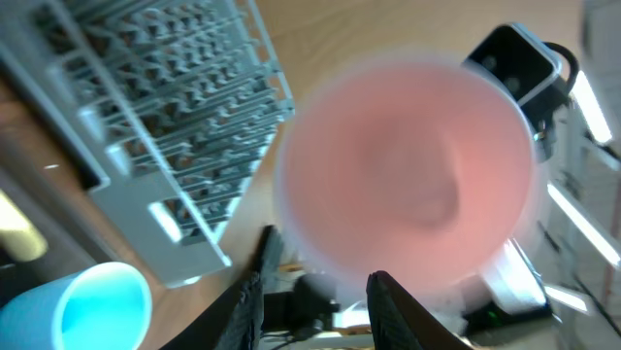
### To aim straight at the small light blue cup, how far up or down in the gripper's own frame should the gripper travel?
Jog 0.147 metres down.

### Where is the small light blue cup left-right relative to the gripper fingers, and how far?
0.192 metres to the left.

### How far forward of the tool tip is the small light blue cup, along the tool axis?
Approximately 0.115 metres.

